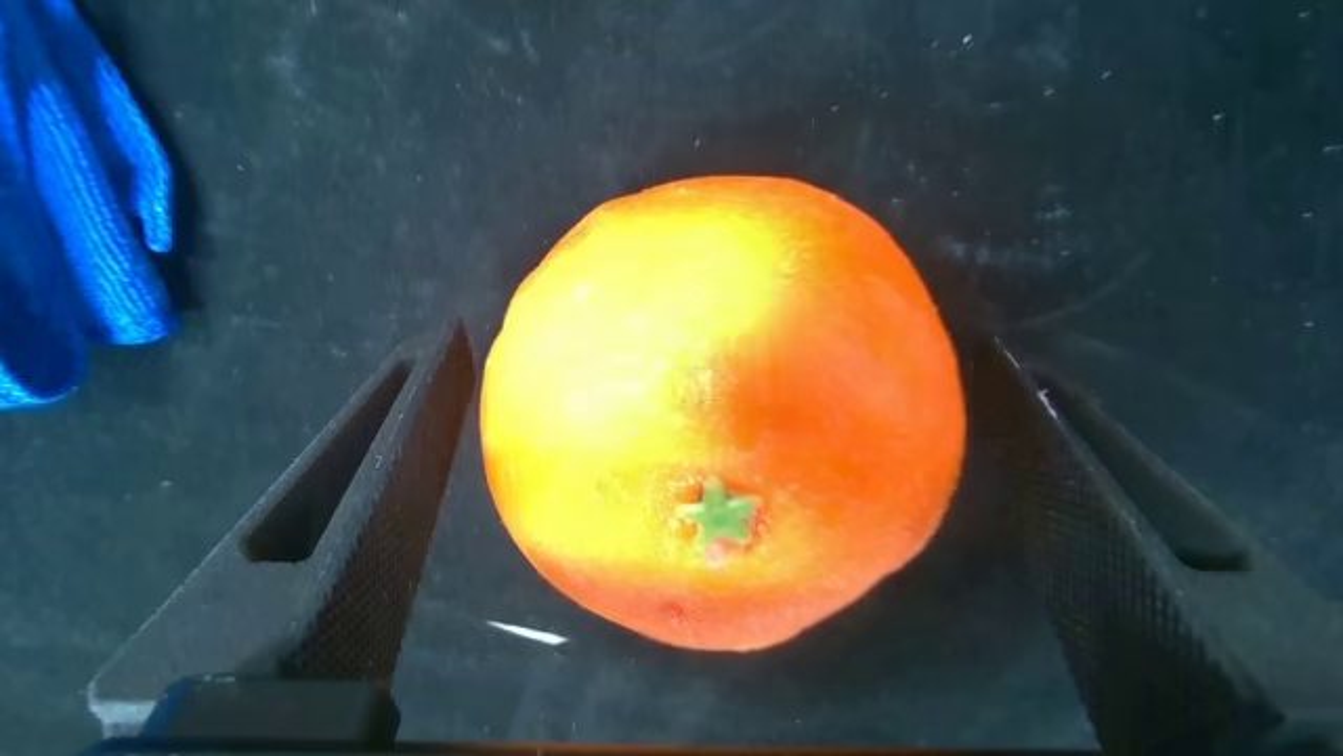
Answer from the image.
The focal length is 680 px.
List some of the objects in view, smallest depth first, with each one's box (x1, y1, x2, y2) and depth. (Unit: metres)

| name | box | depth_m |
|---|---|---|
| orange fruit | [481, 176, 965, 651] | 0.081 |
| blue knitted glove | [0, 0, 174, 410] | 0.112 |

